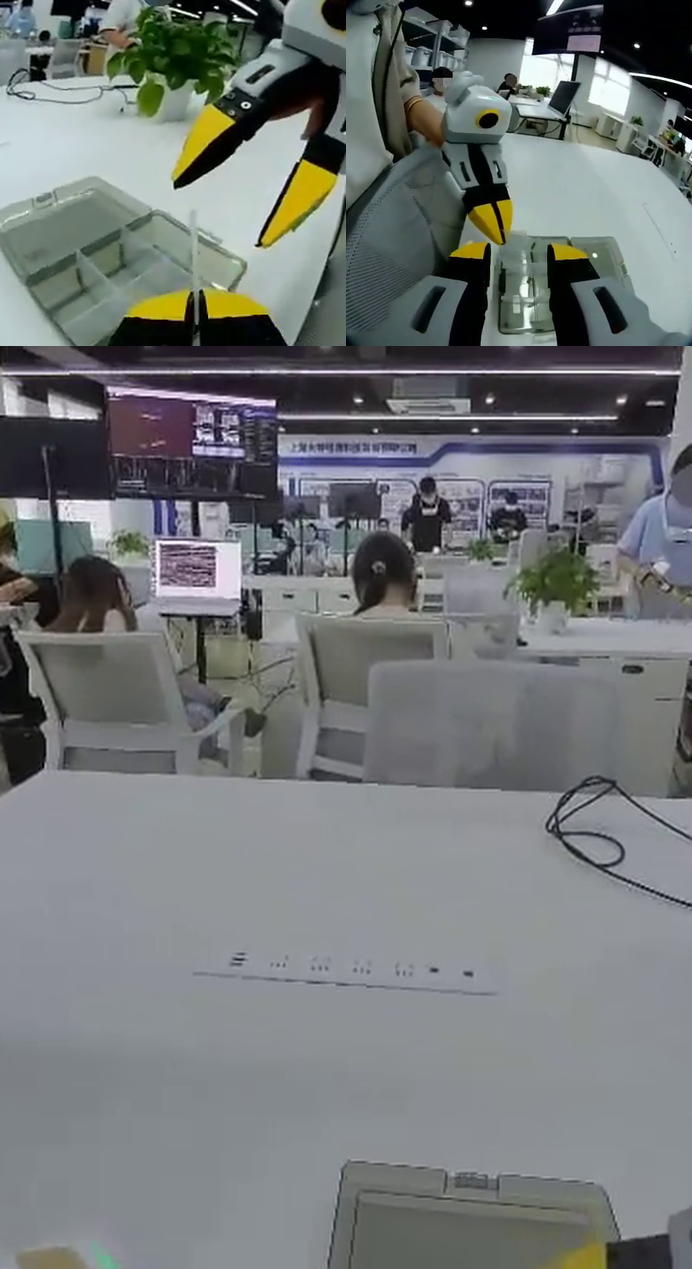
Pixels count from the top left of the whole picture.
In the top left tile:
How far is the plastic box seen at [43, 216] from where the picture was taken? I need it in inches. 10.7 inches
The plastic box seen at [43, 216] to the point at [170, 76], how far? I need it in inches. 19.6 inches
what depth is the point at [113, 194] at
I need it in inches. 12.8 inches
How much farther into the scene does the point at [275, 158] lie than the point at [20, 164]? I need it in inches. 8.2 inches
What distance is there between the point at [329, 177] and the point at [260, 108]? I need it in inches. 2.3 inches
Which is the far one, the point at [260, 108] or the point at [170, 76]? the point at [170, 76]
Please tell me the depth of the point at [329, 177] as seen from the camera. I need it in inches. 4.4 inches
Does the point at [303, 276] lie beyond 5 inches of the camera? yes
